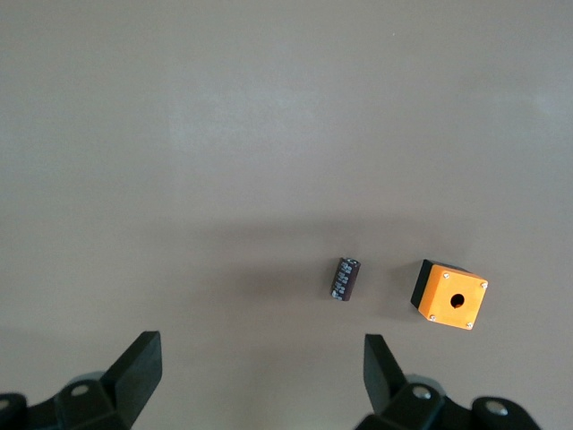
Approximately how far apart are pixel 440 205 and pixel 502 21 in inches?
11.09

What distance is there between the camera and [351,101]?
51.1 cm

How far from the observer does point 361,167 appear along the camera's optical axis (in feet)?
1.730

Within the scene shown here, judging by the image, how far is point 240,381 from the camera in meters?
0.573

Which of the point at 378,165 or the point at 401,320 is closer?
the point at 378,165

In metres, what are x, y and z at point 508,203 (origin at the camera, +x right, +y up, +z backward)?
(0.351, 0.020, -0.548)

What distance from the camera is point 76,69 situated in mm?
485

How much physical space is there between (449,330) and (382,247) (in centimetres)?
18.8

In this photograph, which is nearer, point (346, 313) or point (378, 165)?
point (378, 165)

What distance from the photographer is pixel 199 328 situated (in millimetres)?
554

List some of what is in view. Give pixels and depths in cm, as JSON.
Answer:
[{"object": "block", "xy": [346, 279], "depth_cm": 52.8}, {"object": "box", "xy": [449, 296], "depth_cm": 50.1}]

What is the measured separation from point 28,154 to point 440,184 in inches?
24.30

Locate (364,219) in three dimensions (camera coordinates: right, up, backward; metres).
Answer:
(0.118, -0.005, -0.540)

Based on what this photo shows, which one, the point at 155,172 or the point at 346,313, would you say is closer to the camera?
the point at 155,172

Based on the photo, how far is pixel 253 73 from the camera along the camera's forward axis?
498 mm

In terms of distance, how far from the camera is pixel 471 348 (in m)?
0.584

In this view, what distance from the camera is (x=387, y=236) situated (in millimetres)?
546

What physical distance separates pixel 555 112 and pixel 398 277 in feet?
1.147
